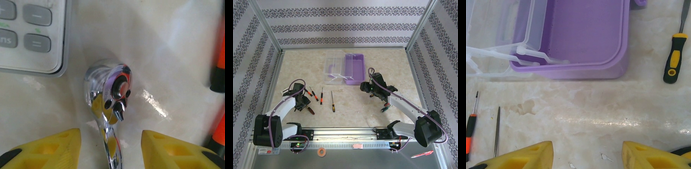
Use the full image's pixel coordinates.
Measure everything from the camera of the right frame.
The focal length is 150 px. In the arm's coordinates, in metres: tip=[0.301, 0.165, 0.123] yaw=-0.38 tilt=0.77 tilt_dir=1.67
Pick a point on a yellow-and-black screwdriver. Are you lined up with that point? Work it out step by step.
Yellow-and-black screwdriver: pixel (675, 62)
Where the gripper would land if lowered straight down: (622, 135)
Error right in the image ≈ 0.069 m
Error up in the image ≈ 0.086 m
Image right, in the arm's axes = (cos(yaw), sin(yaw)) = (cos(-0.38), sin(-0.38)) = (0.929, -0.371)
Image up, in the arm's axes = (-sin(yaw), cos(yaw)) = (0.371, 0.929)
Move = error right × image right + error up × image up = 0.069 × (0.929, -0.371) + 0.086 × (0.371, 0.929) = (0.096, 0.054) m
Target = tip + move = (0.301, 0.165) + (0.096, 0.054) = (0.397, 0.219) m
Length of the move = √(0.096² + 0.054²) = 0.110 m
Lined up (within 0.02 m)? 0.110 ≥ 0.02, so no
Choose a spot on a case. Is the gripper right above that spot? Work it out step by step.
Case: pixel (586, 34)
Where the gripper would land if lowered straight down: (622, 135)
Error right in the image ≈ -0.048 m
Error up in the image ≈ 0.157 m
Image right, in the arm's axes = (cos(yaw), sin(yaw)) = (cos(-0.38), sin(-0.38)) = (0.929, -0.371)
Image up, in the arm's axes = (-sin(yaw), cos(yaw)) = (0.371, 0.929)
Move = error right × image right + error up × image up = -0.048 × (0.929, -0.371) + 0.157 × (0.371, 0.929) = (0.014, 0.164) m
Target = tip + move = (0.301, 0.165) + (0.014, 0.164) = (0.315, 0.329) m
Length of the move = √(0.014² + 0.164²) = 0.165 m
Lined up (within 0.02 m)? 0.165 ≥ 0.02, so no
